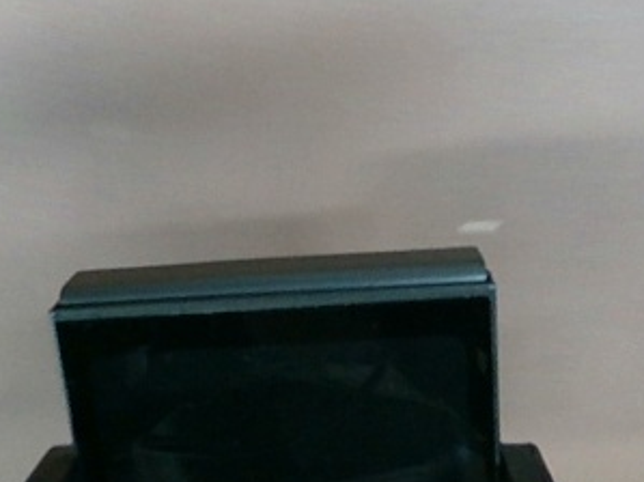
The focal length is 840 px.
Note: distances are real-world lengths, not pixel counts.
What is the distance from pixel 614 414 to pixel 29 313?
163 millimetres

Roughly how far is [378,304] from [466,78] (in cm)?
9.5

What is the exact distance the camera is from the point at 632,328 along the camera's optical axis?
0.222 m

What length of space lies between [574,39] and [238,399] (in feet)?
0.407

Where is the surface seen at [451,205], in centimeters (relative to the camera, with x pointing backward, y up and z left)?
(-21.5, 0.9, -3.3)

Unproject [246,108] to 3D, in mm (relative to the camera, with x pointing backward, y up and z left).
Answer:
(-211, 34, 19)

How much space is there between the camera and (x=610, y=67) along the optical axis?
0.660 ft

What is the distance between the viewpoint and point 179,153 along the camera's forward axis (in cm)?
21.6

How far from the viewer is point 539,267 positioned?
0.717 feet

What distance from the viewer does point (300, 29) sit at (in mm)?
204

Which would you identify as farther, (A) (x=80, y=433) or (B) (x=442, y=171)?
(B) (x=442, y=171)

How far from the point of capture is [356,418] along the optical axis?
136 mm

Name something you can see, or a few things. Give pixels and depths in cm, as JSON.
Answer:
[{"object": "phone", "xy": [283, 448], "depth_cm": 13.8}]

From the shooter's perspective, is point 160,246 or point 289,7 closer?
point 289,7

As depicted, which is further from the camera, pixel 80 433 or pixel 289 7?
pixel 289 7

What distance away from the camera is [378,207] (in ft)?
0.711

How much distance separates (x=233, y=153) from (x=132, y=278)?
82 mm

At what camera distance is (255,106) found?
211 mm
